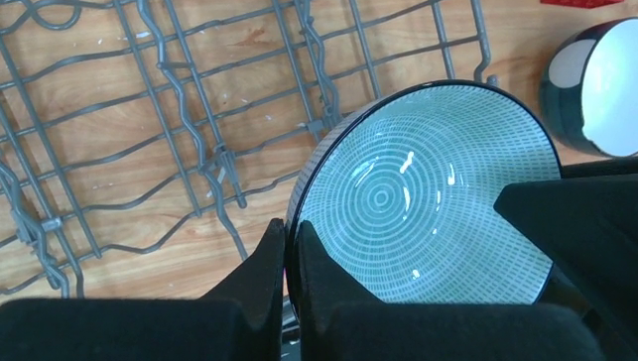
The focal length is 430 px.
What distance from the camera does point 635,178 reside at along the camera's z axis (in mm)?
131

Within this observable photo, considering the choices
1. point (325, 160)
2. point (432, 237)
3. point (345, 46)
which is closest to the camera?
point (325, 160)

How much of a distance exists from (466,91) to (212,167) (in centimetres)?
19.7

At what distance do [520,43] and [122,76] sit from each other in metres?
0.336

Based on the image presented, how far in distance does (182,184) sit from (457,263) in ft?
0.626

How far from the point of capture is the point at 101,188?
27.3cm

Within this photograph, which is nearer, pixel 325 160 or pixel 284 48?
pixel 325 160

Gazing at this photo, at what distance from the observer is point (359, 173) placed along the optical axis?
0.178 metres

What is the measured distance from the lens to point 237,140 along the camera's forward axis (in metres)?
0.305

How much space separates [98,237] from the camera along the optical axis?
27.7 cm

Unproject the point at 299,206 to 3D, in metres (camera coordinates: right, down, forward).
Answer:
(-0.006, 0.008, 0.131)

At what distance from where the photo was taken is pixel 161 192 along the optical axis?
28.9 centimetres

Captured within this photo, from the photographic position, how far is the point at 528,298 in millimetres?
174

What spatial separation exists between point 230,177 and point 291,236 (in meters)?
0.182

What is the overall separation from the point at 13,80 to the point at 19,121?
0.024m

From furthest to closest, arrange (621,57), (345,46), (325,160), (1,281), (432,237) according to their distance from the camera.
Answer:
1. (621,57)
2. (345,46)
3. (1,281)
4. (432,237)
5. (325,160)

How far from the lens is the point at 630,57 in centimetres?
38.1

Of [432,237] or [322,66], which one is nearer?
[432,237]

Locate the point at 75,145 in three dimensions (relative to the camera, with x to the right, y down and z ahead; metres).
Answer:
(-0.156, -0.022, 0.264)

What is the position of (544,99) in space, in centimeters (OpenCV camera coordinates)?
(19.2, -6.9, 37.7)

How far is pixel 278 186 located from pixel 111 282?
0.134 metres

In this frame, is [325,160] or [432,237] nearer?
[325,160]

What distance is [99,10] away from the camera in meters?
0.257
